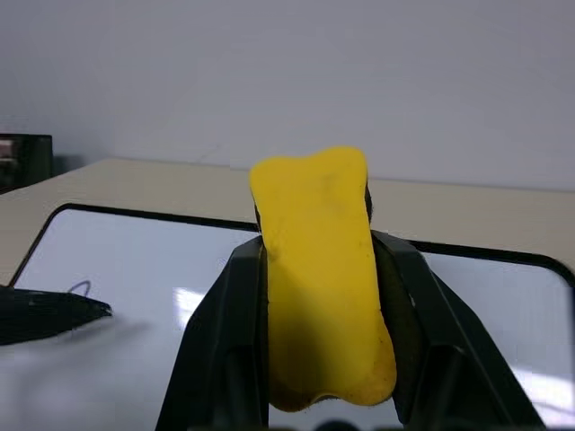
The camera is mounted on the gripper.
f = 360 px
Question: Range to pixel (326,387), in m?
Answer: Estimated at 0.072 metres.

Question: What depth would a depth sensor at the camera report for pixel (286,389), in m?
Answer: It's about 0.073 metres away.

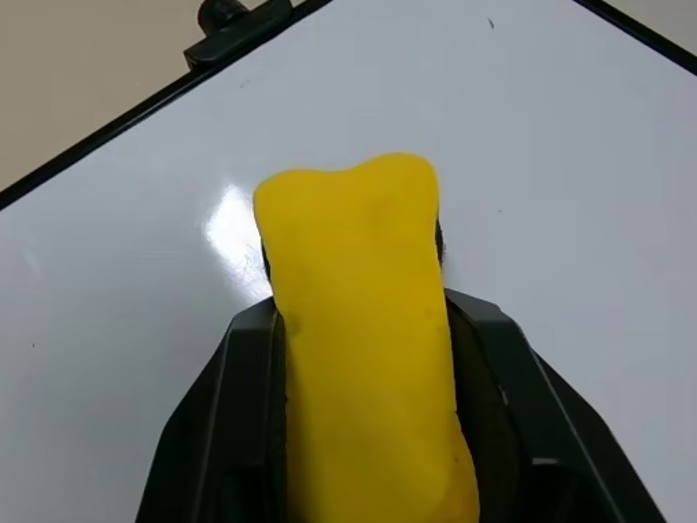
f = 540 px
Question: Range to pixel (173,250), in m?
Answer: Estimated at 0.117 metres.

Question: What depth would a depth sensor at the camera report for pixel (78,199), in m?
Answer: It's about 0.121 metres away.

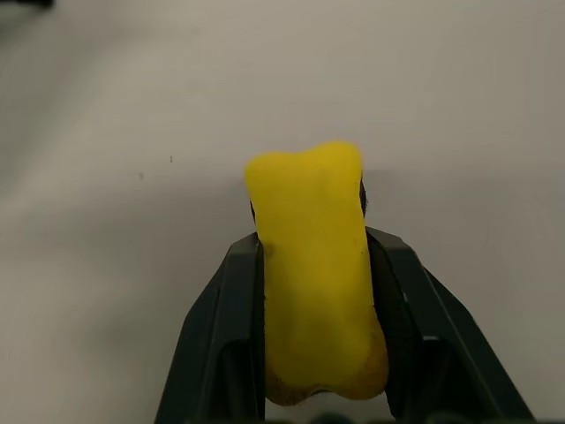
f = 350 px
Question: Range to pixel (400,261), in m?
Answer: Estimated at 0.074 metres.

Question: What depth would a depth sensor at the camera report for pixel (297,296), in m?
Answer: It's about 0.080 metres away.

